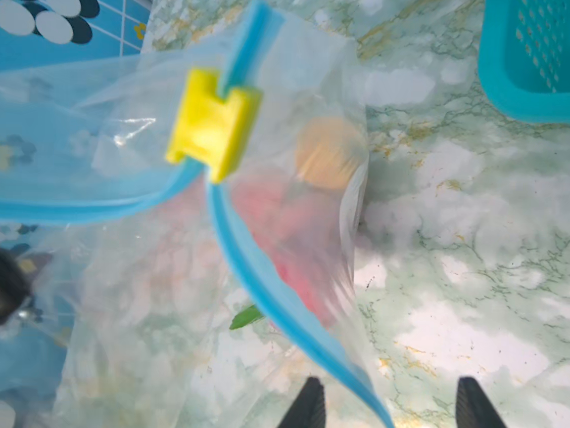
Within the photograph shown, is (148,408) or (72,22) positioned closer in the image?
(148,408)

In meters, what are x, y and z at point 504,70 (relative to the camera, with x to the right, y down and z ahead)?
(0.110, -0.069, 0.148)

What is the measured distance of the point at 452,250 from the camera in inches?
9.74

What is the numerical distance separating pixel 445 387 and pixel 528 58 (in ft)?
0.72

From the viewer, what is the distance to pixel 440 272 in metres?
0.25

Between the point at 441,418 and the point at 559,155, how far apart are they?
202 millimetres

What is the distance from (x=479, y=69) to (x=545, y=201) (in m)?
0.12

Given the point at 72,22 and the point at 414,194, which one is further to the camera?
the point at 72,22

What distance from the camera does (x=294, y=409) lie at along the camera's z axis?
8.1cm

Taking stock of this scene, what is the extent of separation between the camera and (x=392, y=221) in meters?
0.29

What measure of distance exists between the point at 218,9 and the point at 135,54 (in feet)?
0.70

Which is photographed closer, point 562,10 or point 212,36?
point 562,10

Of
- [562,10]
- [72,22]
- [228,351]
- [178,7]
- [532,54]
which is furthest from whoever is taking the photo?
[72,22]

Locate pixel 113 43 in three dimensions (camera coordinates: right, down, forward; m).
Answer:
(-0.303, -0.300, 0.743)

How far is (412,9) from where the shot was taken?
315 millimetres

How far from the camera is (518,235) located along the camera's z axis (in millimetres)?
215

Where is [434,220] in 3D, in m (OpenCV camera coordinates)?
(0.125, 0.005, 0.262)

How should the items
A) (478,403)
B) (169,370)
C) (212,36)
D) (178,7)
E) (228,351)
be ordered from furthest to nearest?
(178,7)
(212,36)
(169,370)
(228,351)
(478,403)

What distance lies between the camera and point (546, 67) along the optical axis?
0.18m

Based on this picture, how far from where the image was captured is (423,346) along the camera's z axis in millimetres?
252

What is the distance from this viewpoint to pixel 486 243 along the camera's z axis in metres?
0.23

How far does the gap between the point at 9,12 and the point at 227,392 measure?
637 millimetres

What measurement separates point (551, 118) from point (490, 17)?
64 mm
